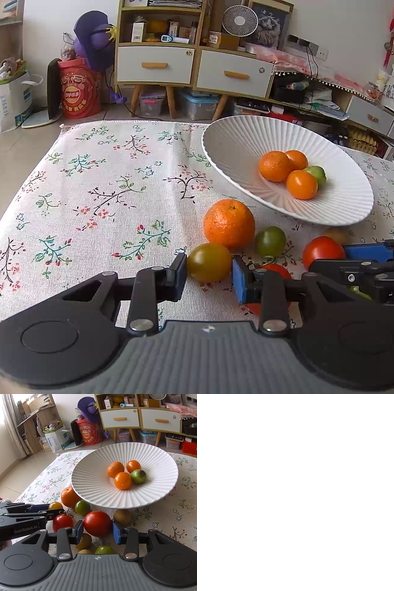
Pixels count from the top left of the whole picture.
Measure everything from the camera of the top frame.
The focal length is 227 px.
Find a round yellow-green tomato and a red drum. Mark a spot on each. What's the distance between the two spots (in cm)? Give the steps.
Round yellow-green tomato: at (209, 262), depth ≈ 15.0 cm
Red drum: at (74, 92), depth ≈ 90.1 cm
Gap in the image plane ≈ 93.7 cm
Depth gap = 90.1 - 15.0 = 75.1 cm
Total distance = sqrt(gap in the image plane^2 + depth gap^2) = sqrt(93.7^2 + 75.1^2) = 120.1 cm
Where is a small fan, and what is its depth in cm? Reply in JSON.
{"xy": [240, 21], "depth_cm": 82.9}
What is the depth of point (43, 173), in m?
0.215
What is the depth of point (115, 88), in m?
0.943
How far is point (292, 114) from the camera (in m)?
1.121
